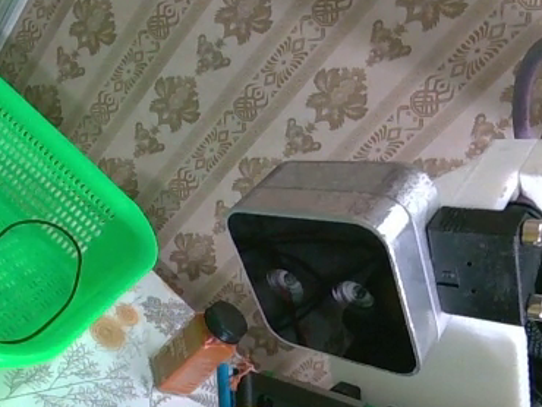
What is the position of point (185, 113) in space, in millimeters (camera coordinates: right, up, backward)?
(-104, 108, -688)

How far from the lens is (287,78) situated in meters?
0.645

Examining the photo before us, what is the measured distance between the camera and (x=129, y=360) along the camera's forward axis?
0.555m

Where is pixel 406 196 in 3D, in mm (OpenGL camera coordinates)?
(26, 1, -113)

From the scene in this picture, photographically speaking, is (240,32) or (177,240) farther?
(177,240)

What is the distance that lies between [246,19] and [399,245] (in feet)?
1.883

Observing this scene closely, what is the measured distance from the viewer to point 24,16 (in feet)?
2.341

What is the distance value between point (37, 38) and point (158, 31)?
175mm

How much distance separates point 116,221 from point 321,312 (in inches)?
18.51

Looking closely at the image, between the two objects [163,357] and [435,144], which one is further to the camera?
[435,144]

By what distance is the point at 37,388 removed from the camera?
45.9cm

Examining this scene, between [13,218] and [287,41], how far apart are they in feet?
1.147

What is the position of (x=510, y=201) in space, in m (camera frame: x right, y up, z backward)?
(0.049, 0.000, -0.123)

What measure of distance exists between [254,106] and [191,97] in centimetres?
7.9

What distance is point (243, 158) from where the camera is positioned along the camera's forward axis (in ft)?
2.238

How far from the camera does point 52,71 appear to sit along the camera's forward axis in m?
0.723

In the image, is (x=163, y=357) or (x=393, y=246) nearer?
(x=393, y=246)

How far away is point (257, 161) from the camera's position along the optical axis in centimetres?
68.0

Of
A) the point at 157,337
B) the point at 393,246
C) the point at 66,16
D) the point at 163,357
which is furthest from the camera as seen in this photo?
the point at 66,16

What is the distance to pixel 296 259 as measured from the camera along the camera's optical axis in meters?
0.122

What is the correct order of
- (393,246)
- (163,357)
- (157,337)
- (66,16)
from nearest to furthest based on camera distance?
(393,246) < (163,357) < (157,337) < (66,16)

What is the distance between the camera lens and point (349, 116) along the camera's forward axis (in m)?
0.638

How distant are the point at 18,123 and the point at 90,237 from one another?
0.138 meters
